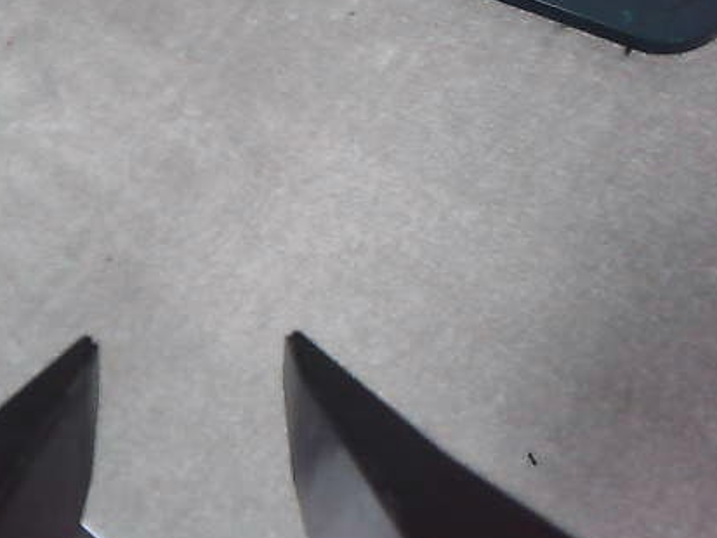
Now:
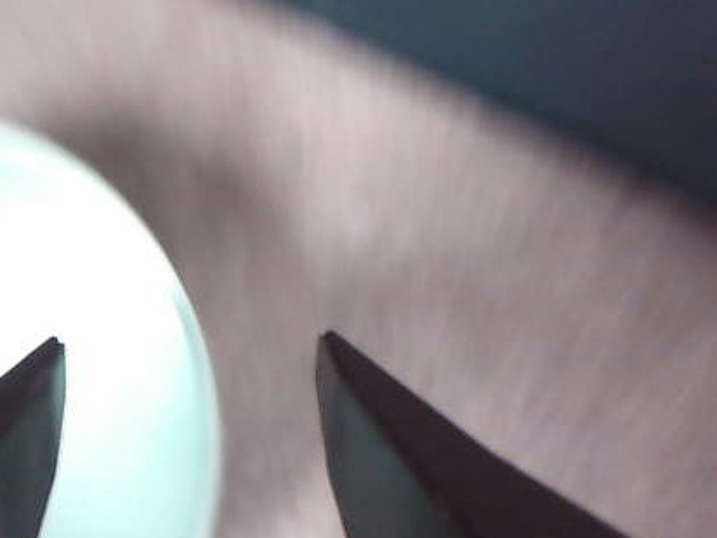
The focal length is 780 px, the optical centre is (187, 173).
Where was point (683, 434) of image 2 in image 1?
[585, 163]
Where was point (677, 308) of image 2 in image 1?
[583, 92]
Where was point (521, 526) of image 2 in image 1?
on the gripper
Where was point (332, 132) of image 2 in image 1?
[372, 5]
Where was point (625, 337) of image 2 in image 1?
[550, 110]
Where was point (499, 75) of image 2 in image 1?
out of view
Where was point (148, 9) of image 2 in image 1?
out of view
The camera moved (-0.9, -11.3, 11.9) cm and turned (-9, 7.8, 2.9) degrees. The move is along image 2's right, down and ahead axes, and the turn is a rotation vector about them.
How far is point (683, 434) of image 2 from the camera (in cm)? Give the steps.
In image 1: (585, 163)
Lens distortion: small
Without the rotation = (585, 163) rotated by (9, -7.8, -2.9) degrees = (460, 26)
Parallax in y = 26 - 434 = -408 px
Pixels from centre = 26 - 173 = -147 px
Depth = (focal length * move down - pixels from centre * move ahead) / parallax = (780 * (-11.3) - (-147) * 11.9) / (-408) = (-8814 - (-1749.3)) / (-408) = -7064.7 / (-408) = 17.3 cm
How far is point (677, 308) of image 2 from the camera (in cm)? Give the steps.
In image 1: (583, 92)
Lens distortion: small
Without the rotation = (583, 92) rotated by (9, -7.8, -2.9) degrees = (459, -44)
Parallax in y = -44 - 308 = -352 px
Pixels from centre = -44 - 173 = -217 px
Depth = (focal length * move down - pixels from centre * move ahead) / parallax = (780 * (-11.3) - (-217) * 11.9) / (-352) = (-8814 - (-2582.3)) / (-352) = -6231.7 / (-352) = 17.7 cm
